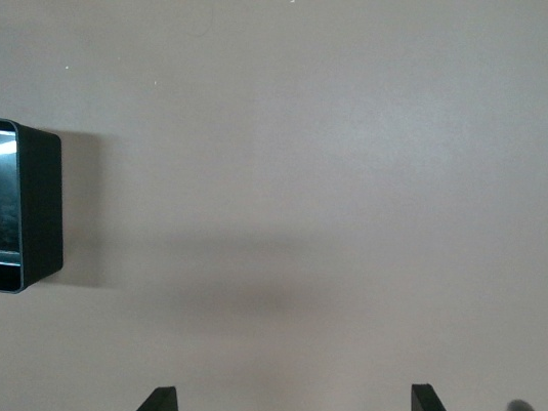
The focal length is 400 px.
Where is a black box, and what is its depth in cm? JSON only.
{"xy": [26, 154], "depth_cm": 53.8}
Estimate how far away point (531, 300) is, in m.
0.652
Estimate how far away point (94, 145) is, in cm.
62.8
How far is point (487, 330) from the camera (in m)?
0.663
